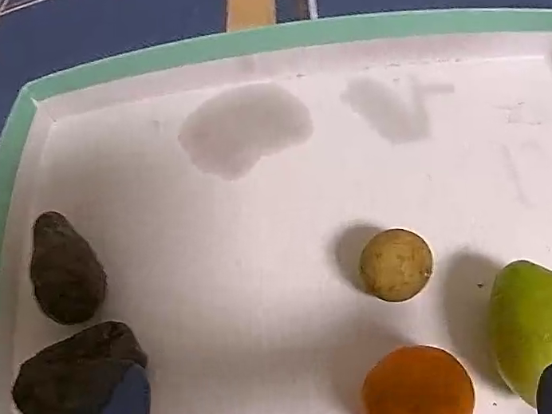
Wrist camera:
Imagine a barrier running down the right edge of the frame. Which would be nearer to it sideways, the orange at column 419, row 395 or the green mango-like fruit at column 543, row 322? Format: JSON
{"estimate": "the green mango-like fruit"}
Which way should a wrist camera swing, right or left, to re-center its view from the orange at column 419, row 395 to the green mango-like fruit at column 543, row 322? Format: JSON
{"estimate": "right"}
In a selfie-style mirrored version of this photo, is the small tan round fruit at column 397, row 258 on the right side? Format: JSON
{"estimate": "no"}
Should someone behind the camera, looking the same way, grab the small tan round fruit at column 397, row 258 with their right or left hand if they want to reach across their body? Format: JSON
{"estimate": "left"}
